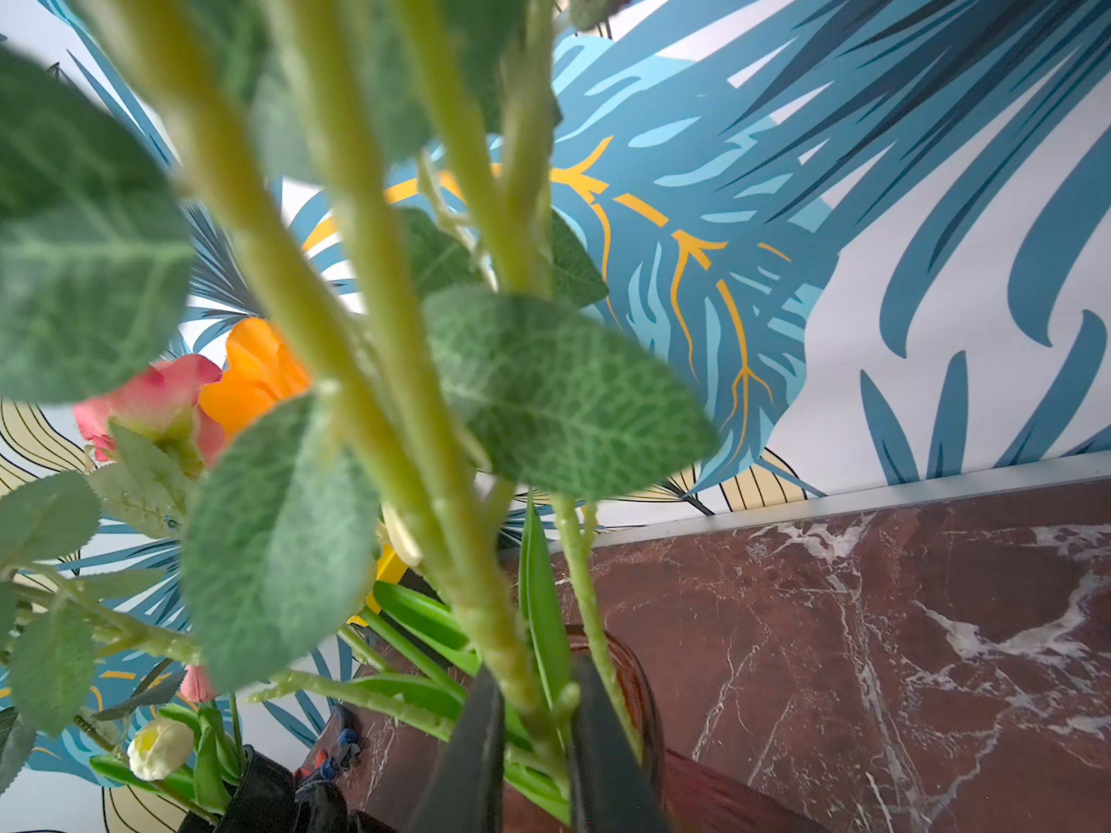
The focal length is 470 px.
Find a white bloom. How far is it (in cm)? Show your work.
Location: (162, 744)
Edge pixels: (140, 729), (178, 768)
Size in pixels = √((178 − 140)² + (768 − 729)²) = 54 px
Physical size ≈ 3.7 cm
Distance = focal length × physical size / size in pixels = 470 × 3.7 / 54 = 32.2 cm
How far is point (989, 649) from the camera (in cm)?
27.3
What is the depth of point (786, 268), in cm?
32.9
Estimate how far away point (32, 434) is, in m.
0.671
